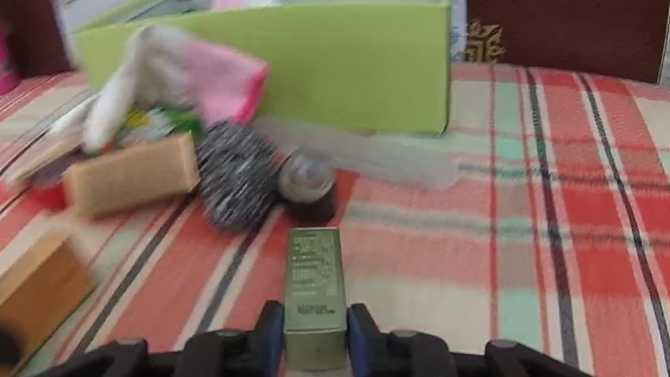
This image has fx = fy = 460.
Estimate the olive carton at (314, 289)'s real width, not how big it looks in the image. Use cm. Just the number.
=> 1.9
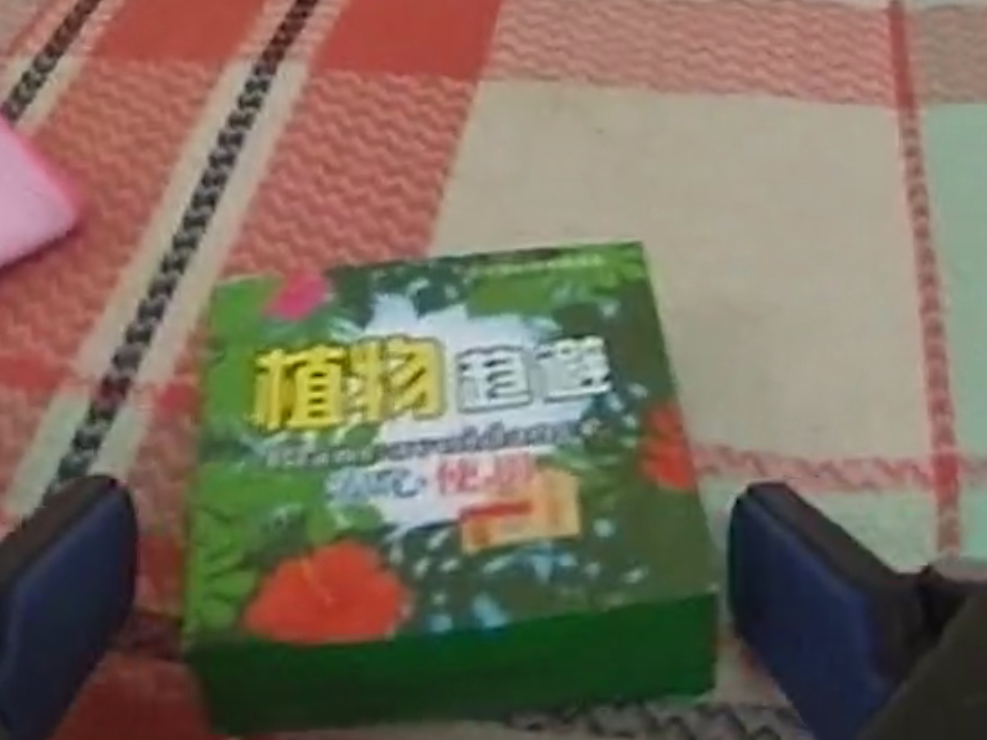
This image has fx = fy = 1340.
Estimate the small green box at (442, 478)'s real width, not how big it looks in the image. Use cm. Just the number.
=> 5.4
